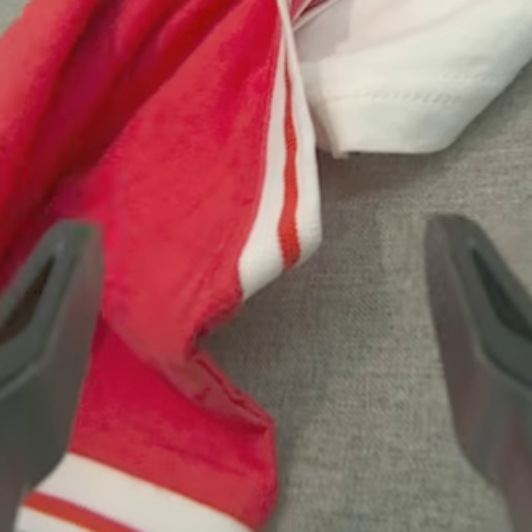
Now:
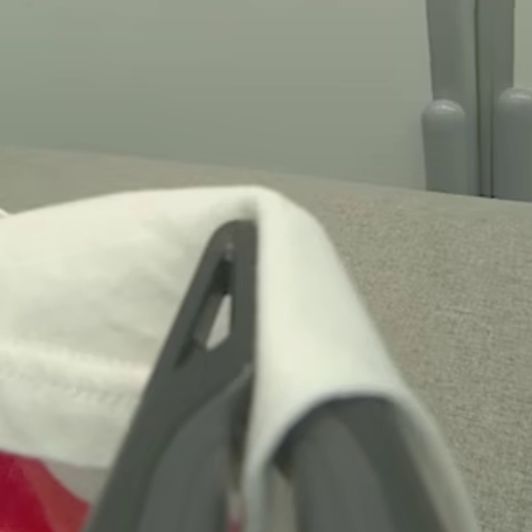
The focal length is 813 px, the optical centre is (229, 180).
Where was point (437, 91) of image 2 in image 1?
out of view
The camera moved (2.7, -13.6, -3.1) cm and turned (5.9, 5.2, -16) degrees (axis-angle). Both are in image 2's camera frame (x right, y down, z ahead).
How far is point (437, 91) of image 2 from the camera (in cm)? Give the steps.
Match in image 1: out of view, so can't triangulate
Depth ≈ 68.0 cm
